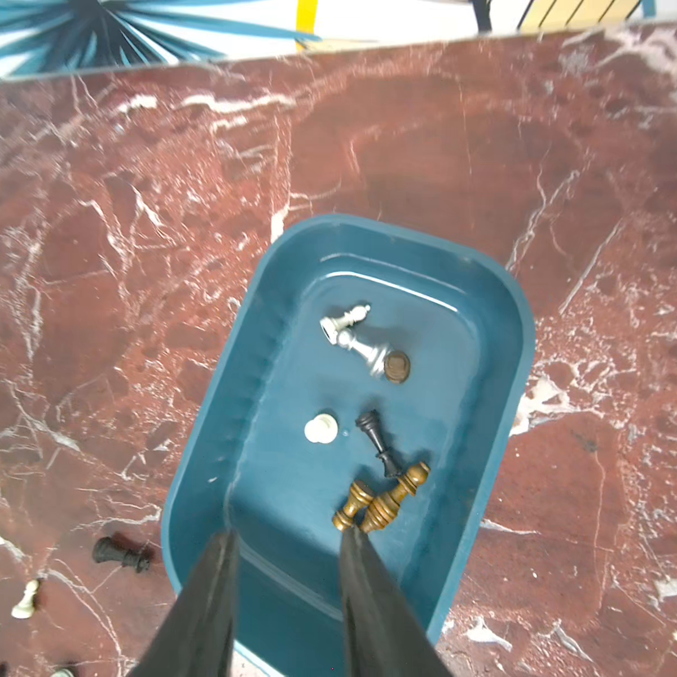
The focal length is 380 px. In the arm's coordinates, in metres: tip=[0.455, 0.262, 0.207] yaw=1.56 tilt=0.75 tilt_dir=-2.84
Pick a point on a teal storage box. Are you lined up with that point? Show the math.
Teal storage box: at (500, 410)
Going straight down, the gripper lands at: (358, 478)
Gap right in the image ≈ 0.081 m
Gap up in the image ≈ 0.040 m
Image right, in the arm's axes = (cos(yaw), sin(yaw)) = (cos(1.56), sin(1.56)) = (0.011, 1.000)
Image up, in the arm's axes = (-sin(yaw), cos(yaw)) = (-1.000, 0.011)
Move = gap right × image right + gap up × image up = 0.081 × (0.011, 1.000) + 0.040 × (-1.000, 0.011) = (-0.039, 0.081) m
New position = tip + move = (0.455, 0.262) + (-0.039, 0.081) = (0.416, 0.343) m
Distance to move = √((-0.039)² + 0.081²) = 0.090 m
Lined up (within 0.02 m)? 0.090 ≥ 0.02, so no
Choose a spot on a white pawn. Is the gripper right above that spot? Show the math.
White pawn: at (322, 427)
Going straight down, the gripper lands at: (358, 478)
Gap right in the image ≈ -0.023 m
Gap up in the image ≈ 0.032 m
Image right, in the arm's axes = (cos(yaw), sin(yaw)) = (cos(1.56), sin(1.56)) = (0.011, 1.000)
Image up, in the arm's axes = (-sin(yaw), cos(yaw)) = (-1.000, 0.011)
Move = gap right × image right + gap up × image up = -0.023 × (0.011, 1.000) + 0.032 × (-1.000, 0.011) = (-0.032, -0.023) m
New position = tip + move = (0.455, 0.262) + (-0.032, -0.023) = (0.423, 0.239) m
Distance to move = √((-0.032)² + (-0.023)²) = 0.039 m
Lined up (within 0.02 m)? 0.039 ≥ 0.02, so no
